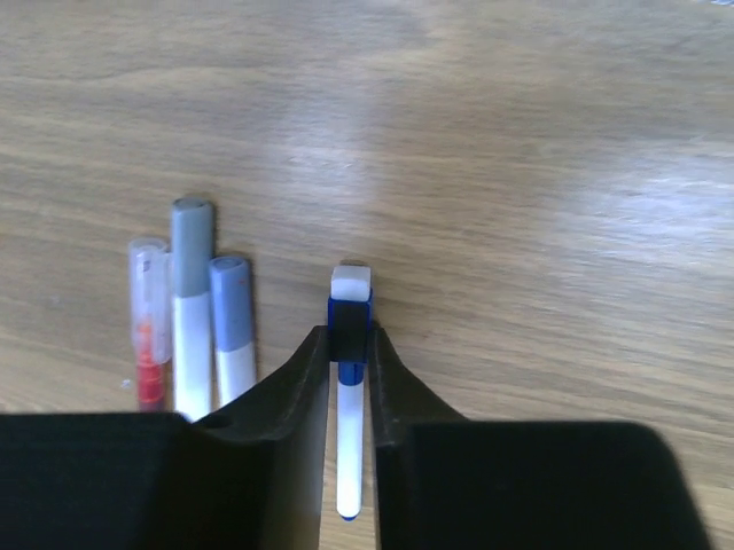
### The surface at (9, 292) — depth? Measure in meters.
0.17

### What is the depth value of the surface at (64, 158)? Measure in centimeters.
14

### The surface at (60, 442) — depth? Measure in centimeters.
3

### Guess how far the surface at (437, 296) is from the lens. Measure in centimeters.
14

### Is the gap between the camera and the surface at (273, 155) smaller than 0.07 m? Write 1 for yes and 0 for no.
0

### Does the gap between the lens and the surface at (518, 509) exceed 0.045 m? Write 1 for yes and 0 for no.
0

